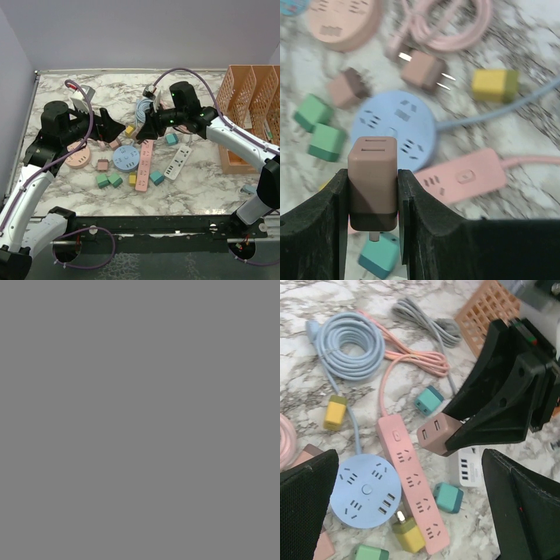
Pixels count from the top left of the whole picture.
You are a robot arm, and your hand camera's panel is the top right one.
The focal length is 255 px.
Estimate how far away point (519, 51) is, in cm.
29.3
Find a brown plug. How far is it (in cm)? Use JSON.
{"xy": [372, 167], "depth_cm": 12.7}
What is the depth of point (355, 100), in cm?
34.8
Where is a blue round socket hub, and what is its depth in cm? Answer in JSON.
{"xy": [394, 125], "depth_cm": 30.6}
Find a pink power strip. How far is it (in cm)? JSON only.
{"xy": [459, 176], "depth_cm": 27.5}
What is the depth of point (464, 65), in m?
0.314
